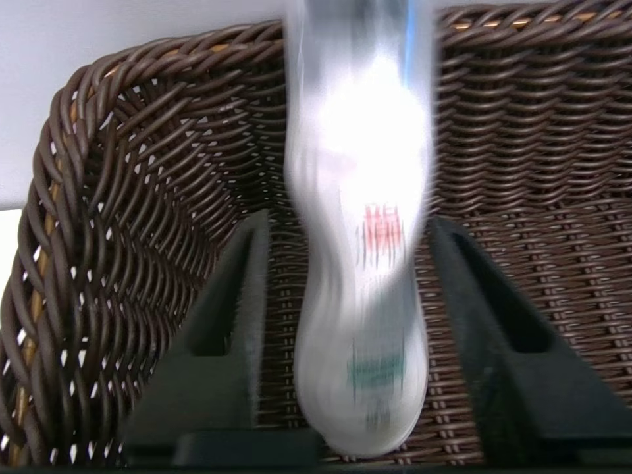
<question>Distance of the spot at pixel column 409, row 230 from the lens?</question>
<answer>The camera is 0.124 meters from the spot at pixel column 409, row 230.</answer>
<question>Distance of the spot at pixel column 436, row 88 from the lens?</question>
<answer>The camera is 0.156 meters from the spot at pixel column 436, row 88.</answer>
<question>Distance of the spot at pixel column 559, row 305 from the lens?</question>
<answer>The camera is 0.199 meters from the spot at pixel column 559, row 305.</answer>
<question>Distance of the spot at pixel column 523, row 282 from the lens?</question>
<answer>The camera is 0.204 meters from the spot at pixel column 523, row 282.</answer>
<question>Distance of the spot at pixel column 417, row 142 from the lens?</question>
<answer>The camera is 0.122 meters from the spot at pixel column 417, row 142.</answer>
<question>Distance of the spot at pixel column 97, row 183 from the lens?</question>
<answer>The camera is 0.135 meters from the spot at pixel column 97, row 183.</answer>
